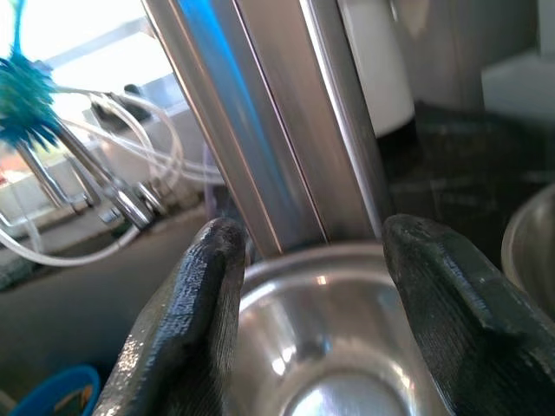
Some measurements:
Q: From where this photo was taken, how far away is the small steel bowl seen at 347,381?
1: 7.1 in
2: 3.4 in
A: 1
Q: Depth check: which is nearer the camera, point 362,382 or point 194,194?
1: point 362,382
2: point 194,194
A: 1
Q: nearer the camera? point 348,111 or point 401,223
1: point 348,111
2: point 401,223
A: 2
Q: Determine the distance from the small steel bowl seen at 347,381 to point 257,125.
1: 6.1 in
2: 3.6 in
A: 1
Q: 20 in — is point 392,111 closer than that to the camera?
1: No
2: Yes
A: 2
